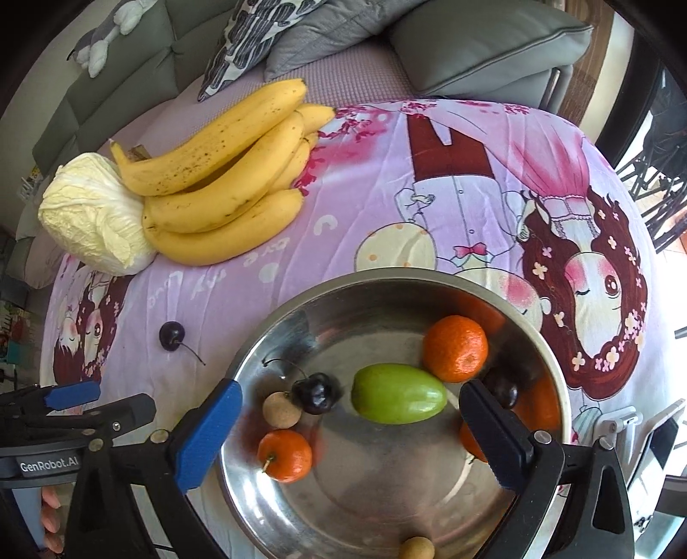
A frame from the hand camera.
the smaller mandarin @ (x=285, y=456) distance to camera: 14 centimetres.
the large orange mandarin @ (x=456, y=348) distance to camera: 14 centimetres.
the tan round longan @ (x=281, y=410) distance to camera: 16 centimetres.
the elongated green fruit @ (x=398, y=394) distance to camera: 14 centimetres.
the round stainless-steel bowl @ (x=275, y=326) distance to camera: 16 centimetres.
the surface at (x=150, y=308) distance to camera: 23 centimetres.
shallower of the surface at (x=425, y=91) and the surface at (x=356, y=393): The surface at (x=356, y=393).
